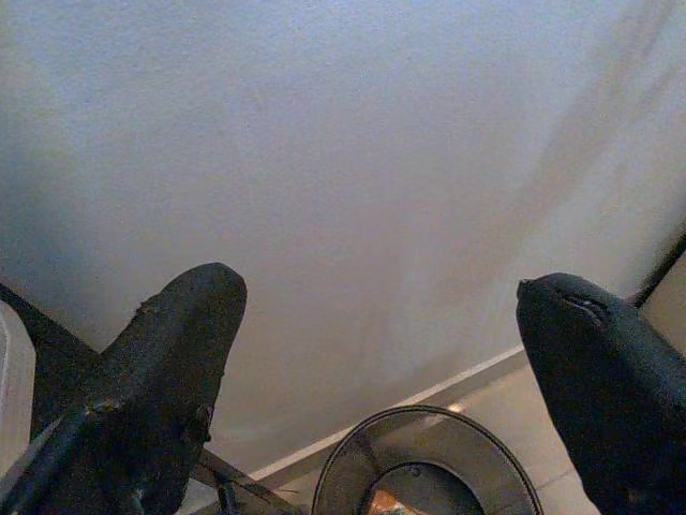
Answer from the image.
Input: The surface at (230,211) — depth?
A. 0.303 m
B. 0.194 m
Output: A
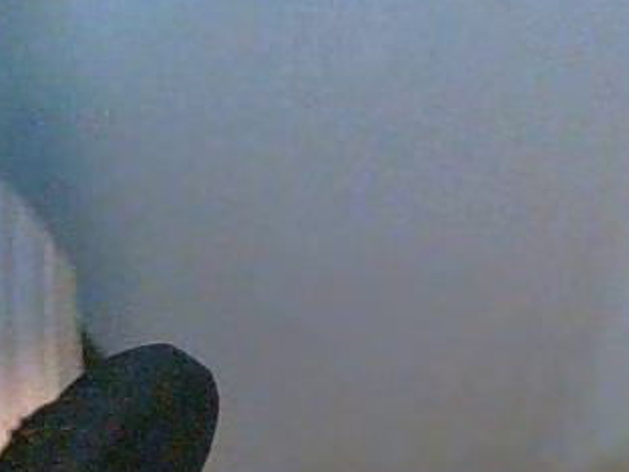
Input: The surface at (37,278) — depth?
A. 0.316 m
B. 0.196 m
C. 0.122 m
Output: B
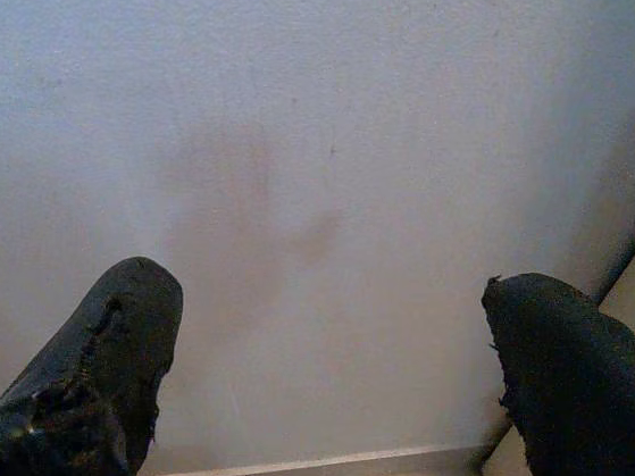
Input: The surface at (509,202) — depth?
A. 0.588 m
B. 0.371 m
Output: B
